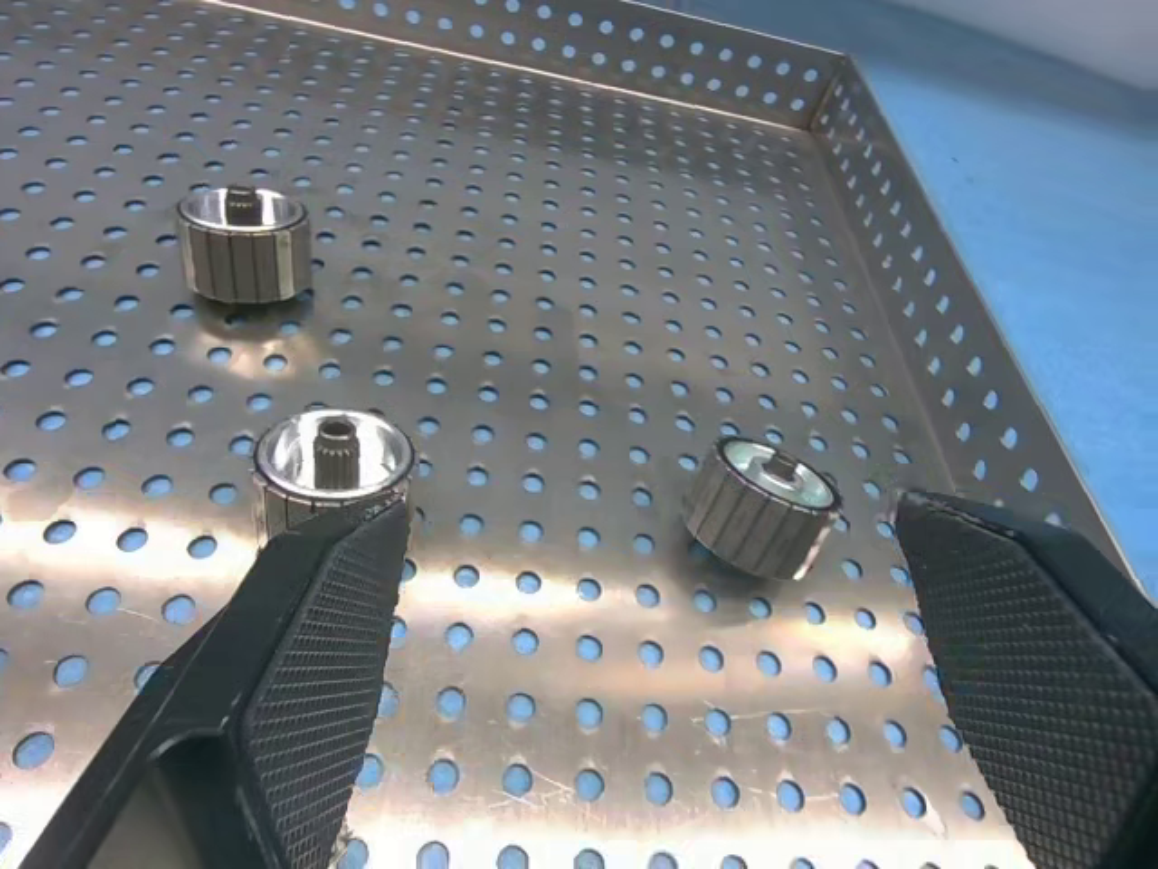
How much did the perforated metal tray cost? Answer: Can't tell from the photo
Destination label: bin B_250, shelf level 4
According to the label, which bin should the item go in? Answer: B_250
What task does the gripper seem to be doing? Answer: Picking up small metal cylindrical parts
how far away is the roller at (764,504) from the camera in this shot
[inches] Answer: 7 inches.
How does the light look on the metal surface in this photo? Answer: It is uneven, with bright, glaring reflections toward the bottom and duller grey areas further up.
